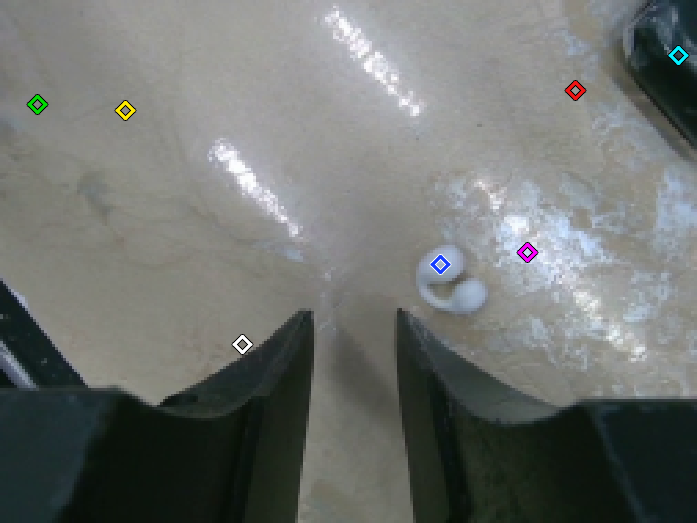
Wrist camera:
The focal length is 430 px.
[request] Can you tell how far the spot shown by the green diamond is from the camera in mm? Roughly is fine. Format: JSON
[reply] {"result_mm": 195}
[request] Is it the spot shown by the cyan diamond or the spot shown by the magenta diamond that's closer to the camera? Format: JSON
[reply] {"result": "spot shown by the cyan diamond"}
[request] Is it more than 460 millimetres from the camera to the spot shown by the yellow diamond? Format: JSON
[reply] {"result": false}
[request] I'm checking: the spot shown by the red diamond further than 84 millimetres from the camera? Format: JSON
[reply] {"result": true}
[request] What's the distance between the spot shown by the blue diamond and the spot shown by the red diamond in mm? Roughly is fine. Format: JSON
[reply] {"result_mm": 79}
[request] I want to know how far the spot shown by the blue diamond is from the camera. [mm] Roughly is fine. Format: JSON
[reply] {"result_mm": 168}
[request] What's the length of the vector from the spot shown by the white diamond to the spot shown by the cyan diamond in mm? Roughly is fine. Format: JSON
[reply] {"result_mm": 186}
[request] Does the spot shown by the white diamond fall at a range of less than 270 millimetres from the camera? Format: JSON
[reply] {"result": true}
